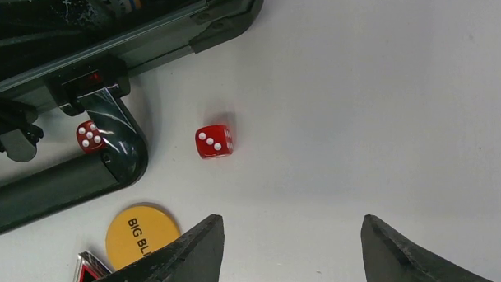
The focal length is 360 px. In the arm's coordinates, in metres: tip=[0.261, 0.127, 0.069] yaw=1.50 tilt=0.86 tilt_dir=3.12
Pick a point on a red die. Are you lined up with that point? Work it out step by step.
Red die: pixel (215, 141)
Going straight down, the gripper lands at: (300, 204)
Gap right in the picture ≈ -0.048 m
Gap up in the picture ≈ 0.038 m
Picture right, in the arm's axes = (cos(yaw), sin(yaw)) = (cos(1.50), sin(1.50)) = (0.071, 0.997)
Picture up, in the arm's axes = (-sin(yaw), cos(yaw)) = (-0.997, 0.071)
Move = gap right × picture right + gap up × picture up = -0.048 × (0.071, 0.997) + 0.038 × (-0.997, 0.071) = (-0.041, -0.045) m
Goal = tip + move = (0.261, 0.127) + (-0.041, -0.045) = (0.220, 0.082) m
Length of the move = √((-0.041)² + (-0.045)²) = 0.061 m
Lined up (within 0.02 m)? 0.061 ≥ 0.02, so no
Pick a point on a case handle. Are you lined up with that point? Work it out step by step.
Case handle: pixel (52, 188)
Going straight down, the gripper lands at: (300, 204)
Gap right in the picture ≈ -0.144 m
Gap up in the picture ≈ 0.011 m
Picture right, in the arm's axes = (cos(yaw), sin(yaw)) = (cos(1.50), sin(1.50)) = (0.071, 0.997)
Picture up, in the arm's axes = (-sin(yaw), cos(yaw)) = (-0.997, 0.071)
Move = gap right × picture right + gap up × picture up = -0.144 × (0.071, 0.997) + 0.011 × (-0.997, 0.071) = (-0.021, -0.143) m
Goal = tip + move = (0.261, 0.127) + (-0.021, -0.143) = (0.240, -0.016) m
Length of the move = √((-0.021)² + (-0.143)²) = 0.145 m
Lined up (within 0.02 m)? 0.145 ≥ 0.02, so no
